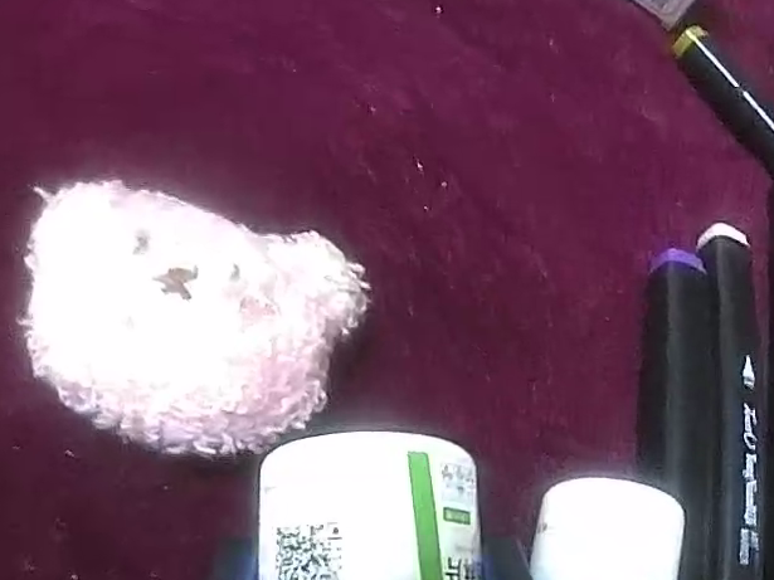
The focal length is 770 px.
Tell me the width of the fluffy pink plush toy in the real world. I need it in mm. Answer in JSON.
Answer:
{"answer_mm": 50}
Guess how far the fluffy pink plush toy is from the lens. I need it in mm. Answer in JSON.
Answer:
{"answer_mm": 116}
